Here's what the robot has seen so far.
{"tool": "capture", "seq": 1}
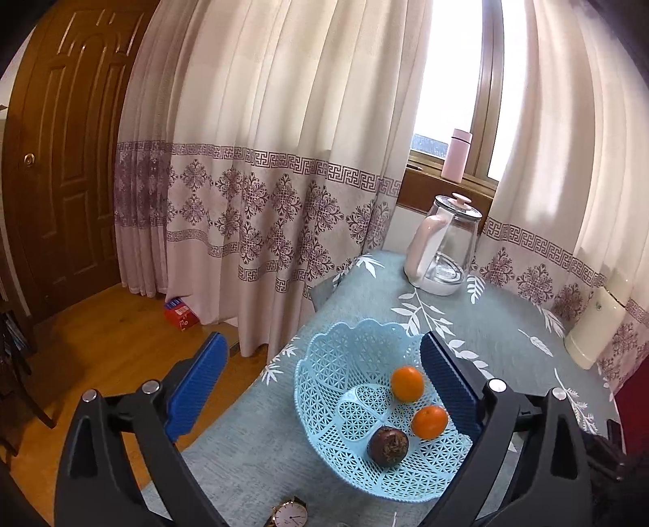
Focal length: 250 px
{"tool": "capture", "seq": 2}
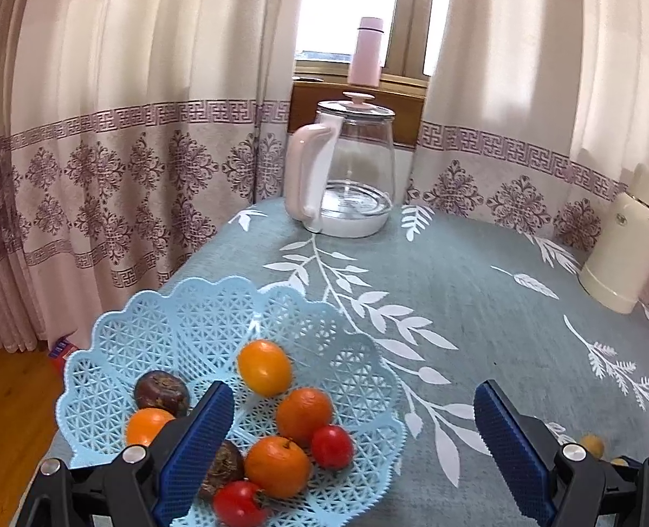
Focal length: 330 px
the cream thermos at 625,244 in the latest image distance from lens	36.1 centimeters
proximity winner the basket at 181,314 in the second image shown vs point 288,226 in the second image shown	The basket at 181,314 in the second image shown
